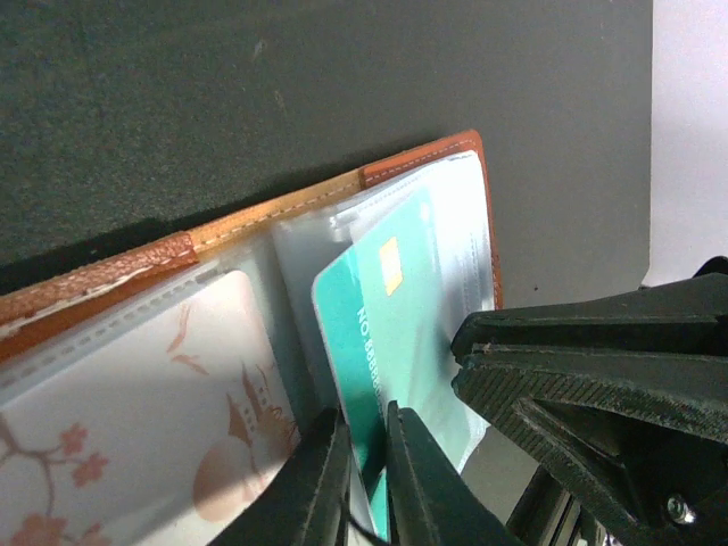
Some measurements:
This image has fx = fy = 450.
* **the spot at <129, 226> distance to camera (inches):** 2.6
* **depth to the spot at <281, 372> (inches):** 3.2
* **distance camera to the spot at <567, 73> (inches):** 9.1
